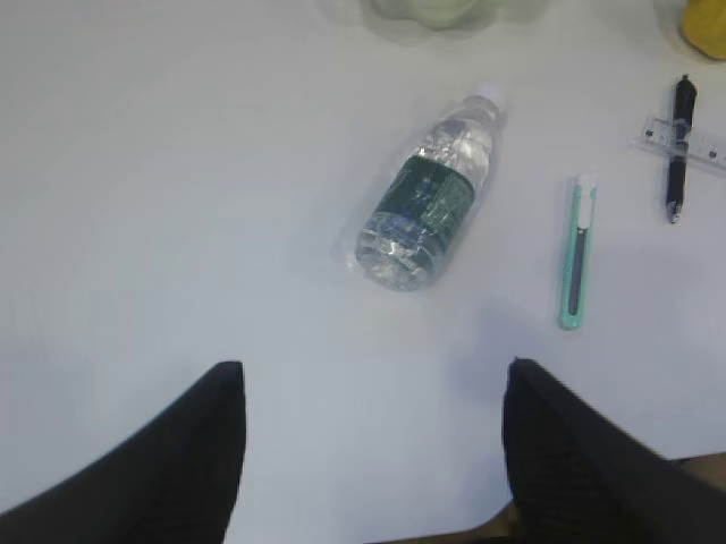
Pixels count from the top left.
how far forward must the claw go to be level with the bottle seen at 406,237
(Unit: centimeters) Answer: That'd be 25.3 cm.
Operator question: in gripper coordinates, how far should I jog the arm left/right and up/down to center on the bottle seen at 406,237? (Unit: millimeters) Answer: It's 25 mm right and 52 mm down.
